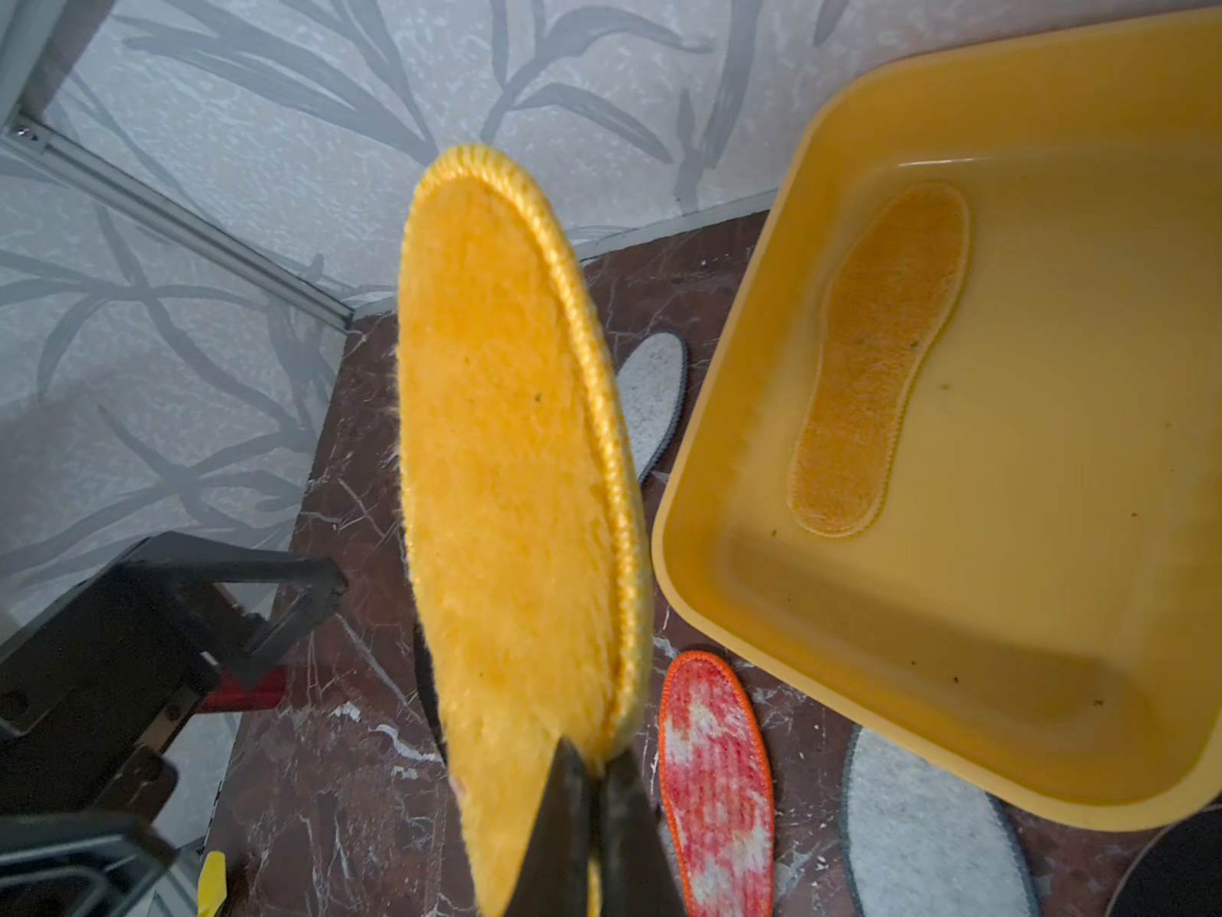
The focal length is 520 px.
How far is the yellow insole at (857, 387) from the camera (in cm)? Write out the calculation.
Actual size: about 24.0 cm
Edge pixels: (806, 529), (932, 182)
Size in pixels = sqrt((932 - 806)^2 + (529 - 182)^2) = 369 px
Distance = focal length * actual size / size in pixels = 520 * 24.0 / 369 = 33.8 cm
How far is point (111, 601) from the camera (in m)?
0.184
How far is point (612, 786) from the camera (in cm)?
7.8
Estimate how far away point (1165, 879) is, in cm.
22.5
